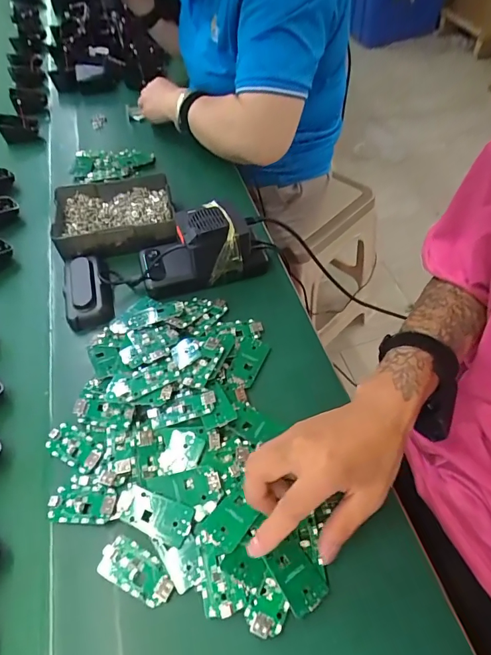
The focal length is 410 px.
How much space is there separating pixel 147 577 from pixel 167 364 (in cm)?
18.7

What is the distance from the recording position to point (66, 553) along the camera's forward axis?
13.52 inches

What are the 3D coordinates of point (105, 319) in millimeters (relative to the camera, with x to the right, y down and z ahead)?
(-167, -10, 492)

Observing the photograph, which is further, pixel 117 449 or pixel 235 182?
pixel 235 182

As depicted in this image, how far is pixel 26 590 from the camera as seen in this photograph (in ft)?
1.109

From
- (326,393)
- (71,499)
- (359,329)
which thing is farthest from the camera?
(359,329)

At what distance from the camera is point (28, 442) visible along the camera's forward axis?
1.375ft

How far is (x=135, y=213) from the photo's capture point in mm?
570

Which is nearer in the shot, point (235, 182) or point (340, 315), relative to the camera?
point (235, 182)

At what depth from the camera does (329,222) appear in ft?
3.165

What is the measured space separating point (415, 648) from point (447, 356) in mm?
247

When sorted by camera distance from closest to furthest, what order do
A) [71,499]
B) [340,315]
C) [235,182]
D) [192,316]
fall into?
[71,499]
[192,316]
[235,182]
[340,315]

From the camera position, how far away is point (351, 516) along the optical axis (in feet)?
1.021

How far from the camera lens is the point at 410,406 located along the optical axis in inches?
13.44

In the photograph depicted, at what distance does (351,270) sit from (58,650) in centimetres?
123.2

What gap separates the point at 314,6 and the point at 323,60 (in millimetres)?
83

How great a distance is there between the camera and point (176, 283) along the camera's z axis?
0.504 meters

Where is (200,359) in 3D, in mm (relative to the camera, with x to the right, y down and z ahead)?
(-47, 33, 428)

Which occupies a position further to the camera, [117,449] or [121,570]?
[117,449]

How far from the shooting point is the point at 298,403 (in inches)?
16.32

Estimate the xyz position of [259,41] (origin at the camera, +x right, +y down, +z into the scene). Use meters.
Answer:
(0.020, -0.397, 0.572)

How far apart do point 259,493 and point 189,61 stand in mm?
702

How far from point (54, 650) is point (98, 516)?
0.308 feet
